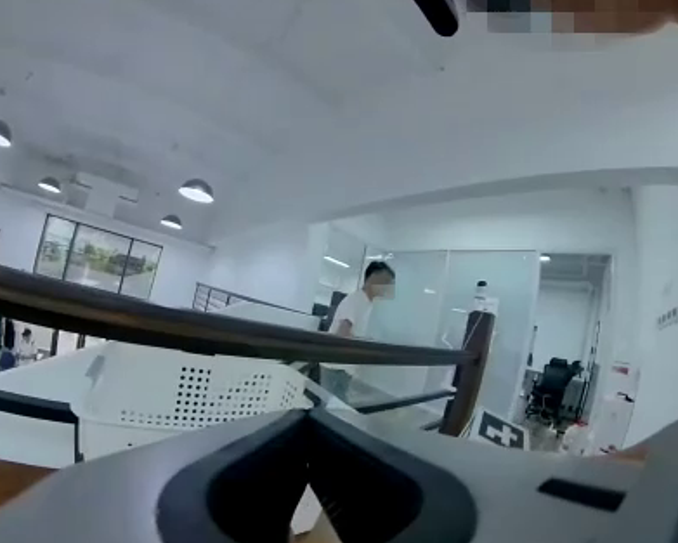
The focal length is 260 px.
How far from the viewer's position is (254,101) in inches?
126.62

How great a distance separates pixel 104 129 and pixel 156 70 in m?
2.24

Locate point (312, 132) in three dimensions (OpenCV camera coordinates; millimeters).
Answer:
(-353, -2095, 3685)

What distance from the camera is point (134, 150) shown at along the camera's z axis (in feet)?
13.91

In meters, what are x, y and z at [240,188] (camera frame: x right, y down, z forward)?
(-2.179, -1.896, 5.465)

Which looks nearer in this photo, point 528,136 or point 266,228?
point 528,136

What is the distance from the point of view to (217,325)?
18.88 inches

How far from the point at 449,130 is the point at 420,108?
19.64 inches

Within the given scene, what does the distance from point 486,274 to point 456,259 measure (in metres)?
0.52

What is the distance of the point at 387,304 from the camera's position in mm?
4632

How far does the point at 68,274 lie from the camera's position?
15.347 ft

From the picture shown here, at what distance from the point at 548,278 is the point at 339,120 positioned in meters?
5.40

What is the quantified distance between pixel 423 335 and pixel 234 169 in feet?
15.55

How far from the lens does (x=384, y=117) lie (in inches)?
104.95

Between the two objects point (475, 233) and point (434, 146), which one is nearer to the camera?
point (434, 146)

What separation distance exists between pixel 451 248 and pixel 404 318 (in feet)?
4.40

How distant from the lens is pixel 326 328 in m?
2.63

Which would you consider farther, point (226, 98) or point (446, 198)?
point (226, 98)

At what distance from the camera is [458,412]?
1456 mm

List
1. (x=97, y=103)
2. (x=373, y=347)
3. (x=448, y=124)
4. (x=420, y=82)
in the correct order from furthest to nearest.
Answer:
(x=97, y=103) → (x=420, y=82) → (x=448, y=124) → (x=373, y=347)

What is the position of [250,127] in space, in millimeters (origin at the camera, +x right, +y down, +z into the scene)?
(-1360, -2330, 3750)

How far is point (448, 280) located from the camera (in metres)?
3.94

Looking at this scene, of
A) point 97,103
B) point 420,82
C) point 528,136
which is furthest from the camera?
point 97,103
